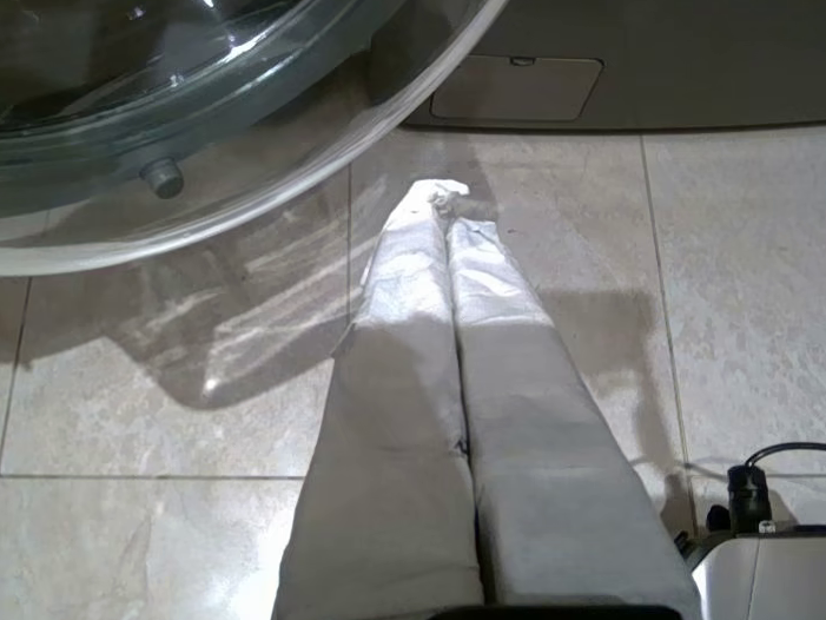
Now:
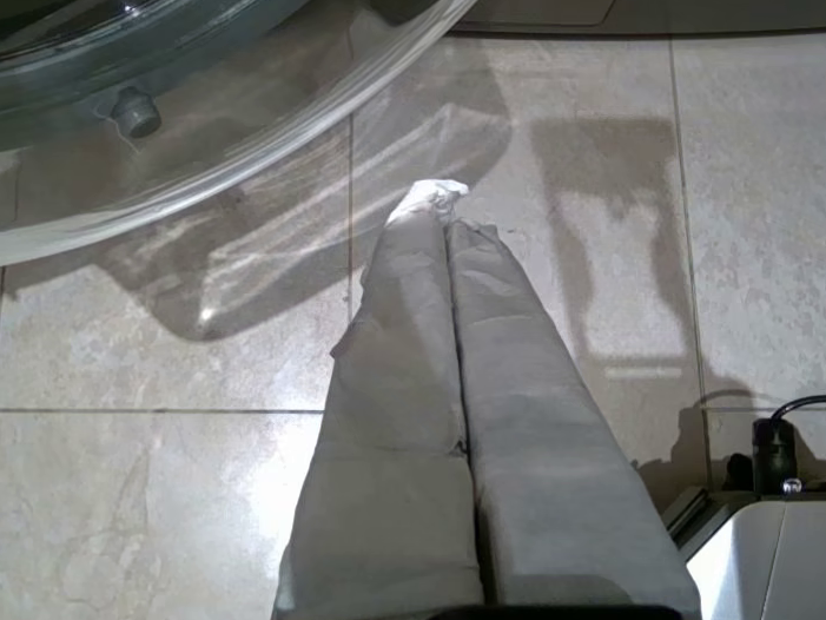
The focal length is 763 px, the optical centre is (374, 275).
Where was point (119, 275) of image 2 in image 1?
[129, 346]
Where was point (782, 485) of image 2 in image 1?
[758, 526]
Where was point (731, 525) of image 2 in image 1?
[708, 561]
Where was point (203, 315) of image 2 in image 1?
[207, 385]
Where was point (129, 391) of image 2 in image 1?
[133, 458]
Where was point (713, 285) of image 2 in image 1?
[691, 357]
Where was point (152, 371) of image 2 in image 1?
[157, 439]
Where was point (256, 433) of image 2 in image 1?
[255, 499]
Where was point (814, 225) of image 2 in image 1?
[783, 302]
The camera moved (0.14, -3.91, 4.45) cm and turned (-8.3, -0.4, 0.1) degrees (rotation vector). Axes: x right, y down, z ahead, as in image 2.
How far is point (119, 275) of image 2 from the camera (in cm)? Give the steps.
In image 1: (129, 346)
Lens distortion: small
Corrected for the turn = (129, 346) rotated by (8.3, 0.4, -0.1) degrees = (136, 236)
Disparity in y = 236 - 275 = -39 px
Pixels from centre = 236 - 275 = -39 px
Depth = (focal length · move down - pixels from centre · move ahead) / disparity = (763 · (-3.91) - (-39) · 4.45) / (-39) = (-2983.33 - (-173.55)) / (-39) = -2809.78 / (-39) = 72.0 cm
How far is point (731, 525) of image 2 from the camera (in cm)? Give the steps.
In image 1: (708, 561)
Lens distortion: small
Corrected for the turn = (708, 561) rotated by (8.3, 0.4, -0.1) degrees = (701, 441)
Disparity in y = 441 - 525 = -84 px
Pixels from centre = 441 - 275 = 166 px
Depth = (focal length · move down - pixels from centre · move ahead) / disparity = (763 · (-3.91) - 166 · 4.45) / (-84) = (-2983.33 - 738.7) / (-84) = -3722.03 / (-84) = 44.3 cm
